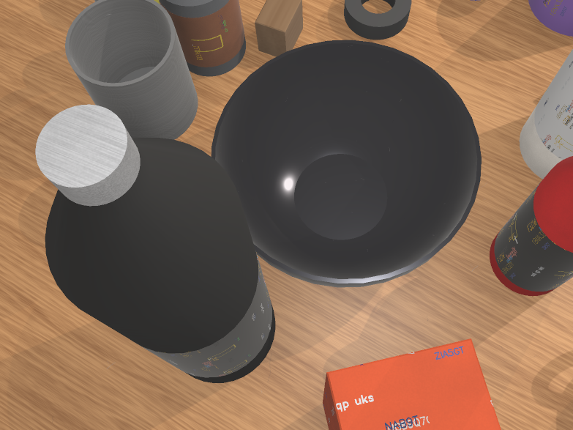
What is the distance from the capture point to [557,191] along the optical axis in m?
0.373

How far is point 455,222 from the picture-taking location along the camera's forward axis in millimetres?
444

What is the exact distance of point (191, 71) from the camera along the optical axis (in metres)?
0.576

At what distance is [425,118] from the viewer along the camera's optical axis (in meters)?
0.499

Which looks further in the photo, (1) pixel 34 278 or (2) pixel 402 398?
(1) pixel 34 278

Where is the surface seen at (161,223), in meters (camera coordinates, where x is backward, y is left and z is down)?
(-0.232, 0.047, 0.003)

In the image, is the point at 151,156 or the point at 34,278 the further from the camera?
the point at 34,278

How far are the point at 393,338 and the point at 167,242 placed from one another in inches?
11.41

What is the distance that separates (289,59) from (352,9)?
0.124m

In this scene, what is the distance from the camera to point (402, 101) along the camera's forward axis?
507 millimetres

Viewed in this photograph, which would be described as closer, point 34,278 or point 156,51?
point 34,278

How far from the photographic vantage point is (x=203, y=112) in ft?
1.843

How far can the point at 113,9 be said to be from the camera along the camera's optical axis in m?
0.499

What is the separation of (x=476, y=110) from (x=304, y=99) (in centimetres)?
15.5

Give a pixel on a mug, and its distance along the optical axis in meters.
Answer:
(128, 53), 0.552 meters

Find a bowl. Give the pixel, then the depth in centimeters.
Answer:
(349, 162), 53.3 centimeters

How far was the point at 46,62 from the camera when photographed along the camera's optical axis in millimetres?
588

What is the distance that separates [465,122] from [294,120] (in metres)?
0.142

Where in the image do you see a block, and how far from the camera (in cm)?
[279, 24], 54.0 cm

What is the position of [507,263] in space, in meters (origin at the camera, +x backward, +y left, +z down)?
(-0.466, -0.165, 0.036)
